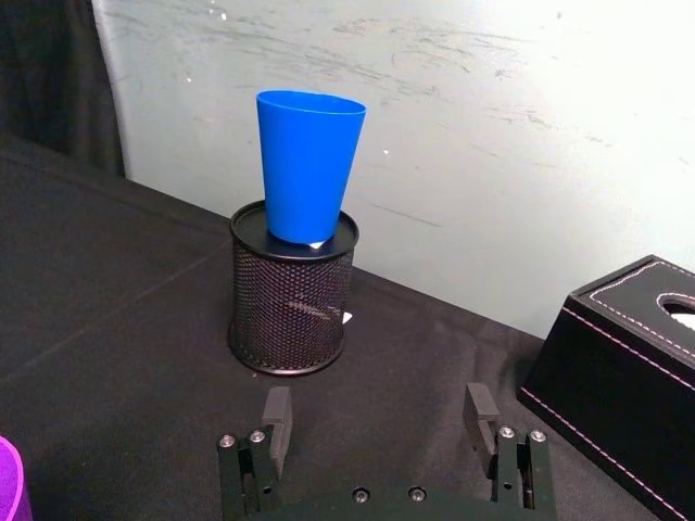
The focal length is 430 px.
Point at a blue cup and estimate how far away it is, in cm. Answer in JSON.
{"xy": [310, 130], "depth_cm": 22.1}
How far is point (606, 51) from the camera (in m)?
0.47
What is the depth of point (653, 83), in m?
0.46
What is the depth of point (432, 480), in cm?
24.4
